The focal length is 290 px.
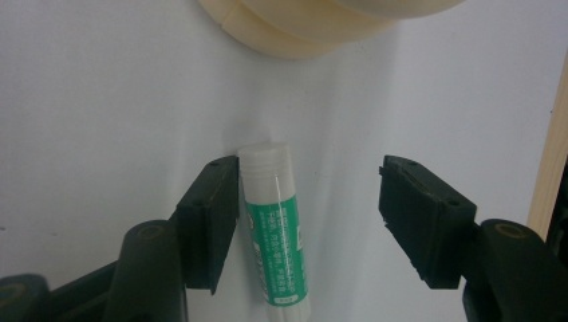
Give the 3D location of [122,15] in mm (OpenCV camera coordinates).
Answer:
(-68, -62, 123)

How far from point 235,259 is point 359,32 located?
126 millimetres

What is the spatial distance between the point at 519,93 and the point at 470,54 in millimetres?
69

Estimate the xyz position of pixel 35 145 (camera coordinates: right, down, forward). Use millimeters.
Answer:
(-101, -6, 118)

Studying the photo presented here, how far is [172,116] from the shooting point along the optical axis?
0.448ft

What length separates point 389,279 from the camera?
208 mm

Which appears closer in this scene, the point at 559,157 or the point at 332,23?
the point at 332,23

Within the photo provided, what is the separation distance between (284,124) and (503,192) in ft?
0.70

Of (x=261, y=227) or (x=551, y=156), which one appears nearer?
(x=261, y=227)

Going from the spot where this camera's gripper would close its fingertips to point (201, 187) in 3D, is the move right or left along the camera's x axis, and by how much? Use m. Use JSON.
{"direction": "left", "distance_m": 0.031}

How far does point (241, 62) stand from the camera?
0.478 feet

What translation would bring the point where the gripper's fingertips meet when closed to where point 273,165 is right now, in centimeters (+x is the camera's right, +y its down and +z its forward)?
(-1.3, -0.4, 2.2)

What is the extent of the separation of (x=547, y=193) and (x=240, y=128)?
35.0cm

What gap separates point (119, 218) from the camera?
0.13 m

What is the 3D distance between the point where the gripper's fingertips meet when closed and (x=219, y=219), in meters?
0.04

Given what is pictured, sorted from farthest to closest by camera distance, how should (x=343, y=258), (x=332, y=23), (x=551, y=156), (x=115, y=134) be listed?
(x=551, y=156), (x=343, y=258), (x=115, y=134), (x=332, y=23)

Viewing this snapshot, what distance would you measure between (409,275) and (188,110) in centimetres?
19.3

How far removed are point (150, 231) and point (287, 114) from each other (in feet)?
0.35

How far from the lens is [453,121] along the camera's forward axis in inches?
8.36

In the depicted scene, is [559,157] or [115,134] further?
[559,157]

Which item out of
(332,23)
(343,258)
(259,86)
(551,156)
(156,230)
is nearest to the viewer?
(156,230)

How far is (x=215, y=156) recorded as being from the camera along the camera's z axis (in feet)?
0.48

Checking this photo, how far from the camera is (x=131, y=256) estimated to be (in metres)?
0.06

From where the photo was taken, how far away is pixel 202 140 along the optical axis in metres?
0.14

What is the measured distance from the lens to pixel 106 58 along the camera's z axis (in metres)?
0.12

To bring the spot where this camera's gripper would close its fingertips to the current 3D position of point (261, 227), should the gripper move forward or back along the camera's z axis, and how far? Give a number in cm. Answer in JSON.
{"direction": "forward", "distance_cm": 2.8}

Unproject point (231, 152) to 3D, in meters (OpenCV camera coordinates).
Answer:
(-0.027, -0.004, 0.150)
